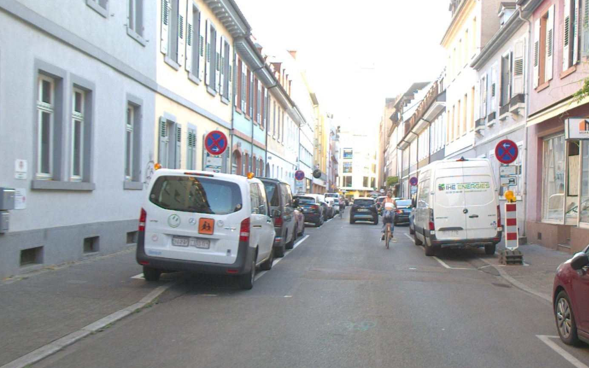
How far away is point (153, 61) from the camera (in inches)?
733

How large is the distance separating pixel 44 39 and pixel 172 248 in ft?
14.1

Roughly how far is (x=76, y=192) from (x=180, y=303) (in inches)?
172

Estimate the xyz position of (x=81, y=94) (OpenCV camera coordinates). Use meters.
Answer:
(-4.32, -1.73, 14.29)

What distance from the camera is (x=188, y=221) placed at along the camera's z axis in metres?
11.1

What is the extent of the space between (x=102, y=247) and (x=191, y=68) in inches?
395

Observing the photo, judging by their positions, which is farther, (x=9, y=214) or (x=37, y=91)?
(x=37, y=91)

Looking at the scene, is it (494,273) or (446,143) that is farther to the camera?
(446,143)

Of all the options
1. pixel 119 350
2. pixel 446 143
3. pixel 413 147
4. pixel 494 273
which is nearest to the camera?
pixel 119 350

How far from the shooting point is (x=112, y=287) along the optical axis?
11.3m

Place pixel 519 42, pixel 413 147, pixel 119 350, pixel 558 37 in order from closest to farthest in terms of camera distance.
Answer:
pixel 119 350 → pixel 558 37 → pixel 519 42 → pixel 413 147

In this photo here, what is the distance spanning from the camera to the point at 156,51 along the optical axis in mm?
18893

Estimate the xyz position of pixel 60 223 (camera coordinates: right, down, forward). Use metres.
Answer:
(-4.30, 0.71, 12.96)

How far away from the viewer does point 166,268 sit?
36.3 feet

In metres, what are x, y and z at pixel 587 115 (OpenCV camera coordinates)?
(7.76, -1.74, 17.87)

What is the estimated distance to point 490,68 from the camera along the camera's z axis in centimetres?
3161

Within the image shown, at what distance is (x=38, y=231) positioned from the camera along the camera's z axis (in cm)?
1211

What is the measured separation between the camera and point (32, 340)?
7.49 metres

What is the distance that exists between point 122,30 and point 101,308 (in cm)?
827

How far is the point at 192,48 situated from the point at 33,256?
12.5 meters

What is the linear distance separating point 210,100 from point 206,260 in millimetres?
15340

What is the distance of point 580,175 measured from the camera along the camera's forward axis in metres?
18.8

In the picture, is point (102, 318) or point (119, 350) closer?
point (119, 350)
